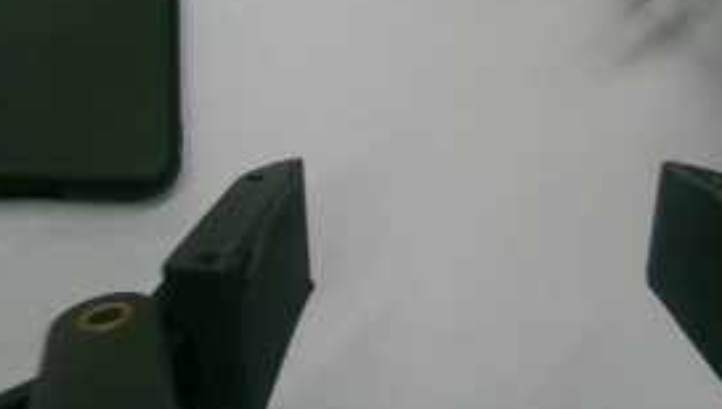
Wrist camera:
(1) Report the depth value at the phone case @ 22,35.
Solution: 7.3 inches
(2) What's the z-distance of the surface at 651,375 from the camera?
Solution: 8.0 inches
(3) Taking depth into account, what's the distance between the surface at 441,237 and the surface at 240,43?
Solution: 4.2 inches
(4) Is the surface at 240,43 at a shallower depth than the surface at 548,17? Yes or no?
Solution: yes
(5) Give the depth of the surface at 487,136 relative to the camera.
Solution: 9.4 inches
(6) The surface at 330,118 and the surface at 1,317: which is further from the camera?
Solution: the surface at 330,118
